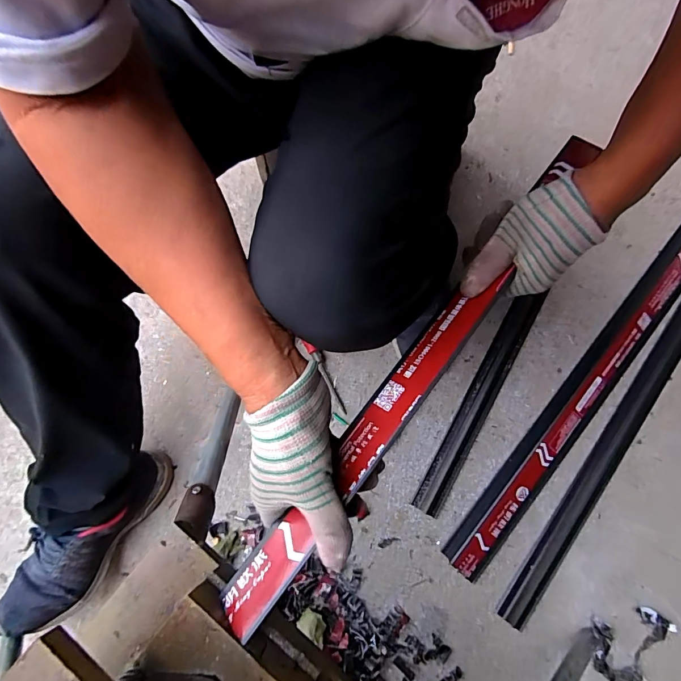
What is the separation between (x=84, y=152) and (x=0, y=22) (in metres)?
0.058

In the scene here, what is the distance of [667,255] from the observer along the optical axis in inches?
27.64

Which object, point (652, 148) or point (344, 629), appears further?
point (344, 629)

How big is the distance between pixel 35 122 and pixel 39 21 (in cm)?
5.4

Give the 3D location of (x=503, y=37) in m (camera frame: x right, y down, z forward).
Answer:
(0.095, -0.174, 0.234)

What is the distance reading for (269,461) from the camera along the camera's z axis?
0.901 feet

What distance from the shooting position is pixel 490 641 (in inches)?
22.47

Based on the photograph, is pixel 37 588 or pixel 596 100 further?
pixel 596 100

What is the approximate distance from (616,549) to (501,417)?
0.858ft

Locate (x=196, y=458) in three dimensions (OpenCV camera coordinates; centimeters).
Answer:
(-23.9, 19.9, 66.6)

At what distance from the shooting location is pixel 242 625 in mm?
271

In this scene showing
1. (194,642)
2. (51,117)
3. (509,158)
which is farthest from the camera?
(509,158)

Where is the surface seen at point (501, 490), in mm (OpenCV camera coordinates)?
(257, 239, 606)

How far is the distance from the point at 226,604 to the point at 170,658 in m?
0.044

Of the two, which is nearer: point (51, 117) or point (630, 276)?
point (51, 117)

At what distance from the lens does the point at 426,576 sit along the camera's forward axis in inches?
23.71

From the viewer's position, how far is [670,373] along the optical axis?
2.154 feet

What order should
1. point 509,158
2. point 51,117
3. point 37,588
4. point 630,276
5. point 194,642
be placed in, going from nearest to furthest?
1. point 51,117
2. point 194,642
3. point 37,588
4. point 630,276
5. point 509,158

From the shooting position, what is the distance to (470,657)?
56.8cm

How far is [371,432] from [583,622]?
54.3cm

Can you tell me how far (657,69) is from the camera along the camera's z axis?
11.67 inches

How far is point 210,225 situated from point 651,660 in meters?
0.813

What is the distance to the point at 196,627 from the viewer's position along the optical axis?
0.267m
